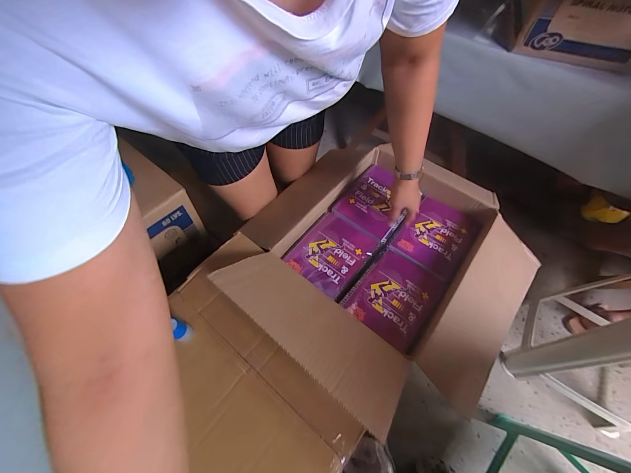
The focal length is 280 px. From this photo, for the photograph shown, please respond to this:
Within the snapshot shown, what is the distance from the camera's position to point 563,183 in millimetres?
1591

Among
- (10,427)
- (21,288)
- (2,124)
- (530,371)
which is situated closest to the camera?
(2,124)

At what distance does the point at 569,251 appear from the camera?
1476 millimetres

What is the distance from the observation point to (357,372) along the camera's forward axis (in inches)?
15.84

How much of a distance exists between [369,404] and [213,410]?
0.24m

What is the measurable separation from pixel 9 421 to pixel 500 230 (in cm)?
98.4

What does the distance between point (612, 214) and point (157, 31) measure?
73.50 inches

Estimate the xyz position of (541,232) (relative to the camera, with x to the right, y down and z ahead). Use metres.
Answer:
(1.313, -0.021, 1.617)

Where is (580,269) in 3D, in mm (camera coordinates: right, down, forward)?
(1345, 166, 1409)

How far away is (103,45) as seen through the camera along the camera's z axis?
0.466 feet

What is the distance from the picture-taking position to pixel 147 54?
16.1cm

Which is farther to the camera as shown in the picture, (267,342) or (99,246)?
(267,342)

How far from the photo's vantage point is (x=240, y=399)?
0.44m

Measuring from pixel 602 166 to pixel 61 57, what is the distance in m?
1.36

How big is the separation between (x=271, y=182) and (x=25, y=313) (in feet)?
1.95

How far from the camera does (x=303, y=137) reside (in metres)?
0.67

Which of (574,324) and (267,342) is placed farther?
(574,324)

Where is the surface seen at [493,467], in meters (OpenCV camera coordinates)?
(0.573, 0.742, 0.892)

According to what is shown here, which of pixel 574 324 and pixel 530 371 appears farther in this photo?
pixel 574 324

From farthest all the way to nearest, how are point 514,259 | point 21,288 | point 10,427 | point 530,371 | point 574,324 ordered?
1. point 574,324
2. point 530,371
3. point 514,259
4. point 10,427
5. point 21,288

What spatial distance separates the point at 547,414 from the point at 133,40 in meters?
1.60

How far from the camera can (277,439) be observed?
411 millimetres

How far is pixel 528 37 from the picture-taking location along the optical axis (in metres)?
0.84
